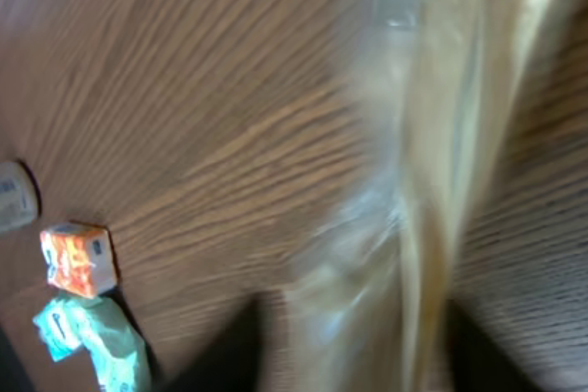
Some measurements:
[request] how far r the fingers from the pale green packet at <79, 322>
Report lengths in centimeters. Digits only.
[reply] 41.3
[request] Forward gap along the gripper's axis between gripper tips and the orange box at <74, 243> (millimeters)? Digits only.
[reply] 233
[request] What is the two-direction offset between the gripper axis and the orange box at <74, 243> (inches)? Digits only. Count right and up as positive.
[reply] (-9.1, -6.2)
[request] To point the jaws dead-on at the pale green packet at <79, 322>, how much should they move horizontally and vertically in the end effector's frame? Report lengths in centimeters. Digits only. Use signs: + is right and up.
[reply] (-24.7, -24.0)
